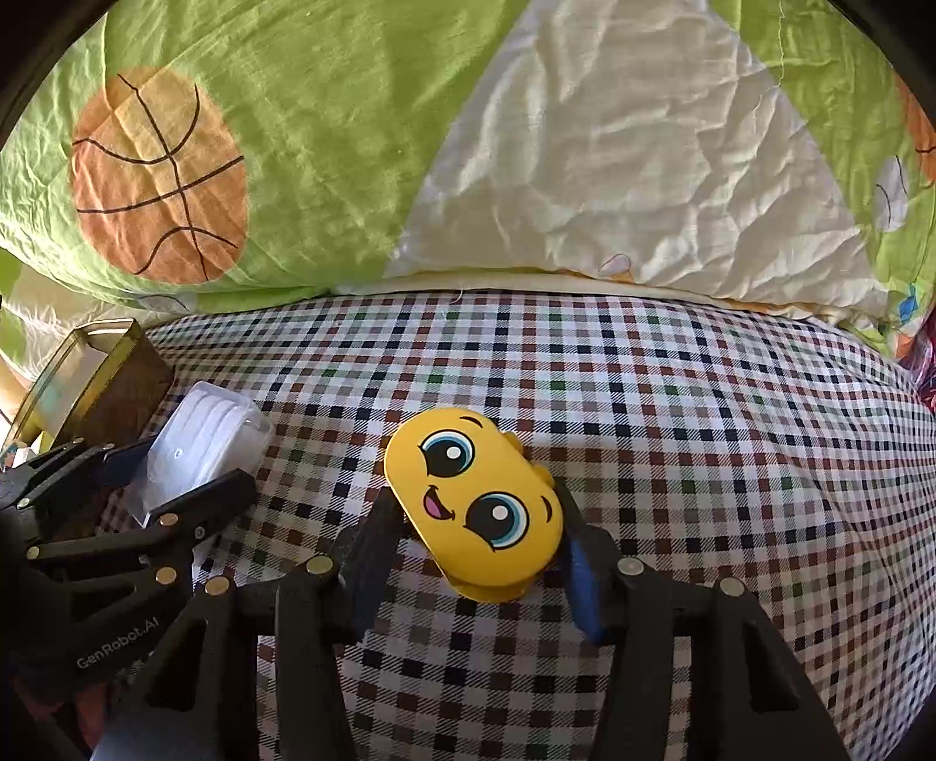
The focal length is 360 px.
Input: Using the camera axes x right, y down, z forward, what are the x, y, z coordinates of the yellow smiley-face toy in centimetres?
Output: [0.3, 2.9, 9.4]
